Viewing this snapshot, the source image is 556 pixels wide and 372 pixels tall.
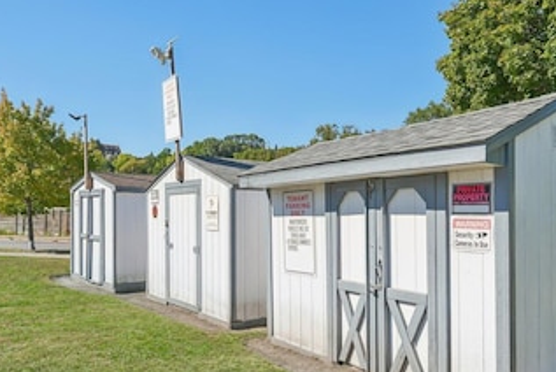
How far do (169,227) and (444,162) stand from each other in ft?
22.2

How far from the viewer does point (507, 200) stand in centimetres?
382

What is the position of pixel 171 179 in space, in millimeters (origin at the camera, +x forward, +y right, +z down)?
(9690, -1894, -85)

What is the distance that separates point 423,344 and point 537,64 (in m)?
10.1

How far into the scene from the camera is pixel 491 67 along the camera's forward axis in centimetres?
1329

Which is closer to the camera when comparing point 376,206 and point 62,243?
point 376,206

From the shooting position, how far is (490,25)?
1348cm

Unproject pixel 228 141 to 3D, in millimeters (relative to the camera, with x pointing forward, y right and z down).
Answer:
(76714, -6747, -6343)

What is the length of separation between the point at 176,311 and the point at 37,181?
12.3 meters

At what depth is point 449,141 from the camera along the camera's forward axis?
4073 millimetres

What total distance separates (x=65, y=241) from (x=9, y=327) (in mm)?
21255

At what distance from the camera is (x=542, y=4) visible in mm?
12173

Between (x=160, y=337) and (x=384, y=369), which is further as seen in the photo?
(x=160, y=337)

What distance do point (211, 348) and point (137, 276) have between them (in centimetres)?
555

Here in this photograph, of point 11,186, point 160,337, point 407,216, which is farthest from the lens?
point 11,186

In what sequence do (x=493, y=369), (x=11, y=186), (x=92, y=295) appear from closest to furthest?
(x=493, y=369)
(x=92, y=295)
(x=11, y=186)

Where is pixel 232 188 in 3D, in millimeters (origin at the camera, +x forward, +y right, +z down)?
(7850, -645, 58)

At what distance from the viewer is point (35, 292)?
10824 mm

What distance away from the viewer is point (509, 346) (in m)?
3.75

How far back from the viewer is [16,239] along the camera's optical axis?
97.0 feet

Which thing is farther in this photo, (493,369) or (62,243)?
(62,243)

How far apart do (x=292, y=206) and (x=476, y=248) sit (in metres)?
2.71

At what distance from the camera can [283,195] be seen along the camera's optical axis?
21.2 feet
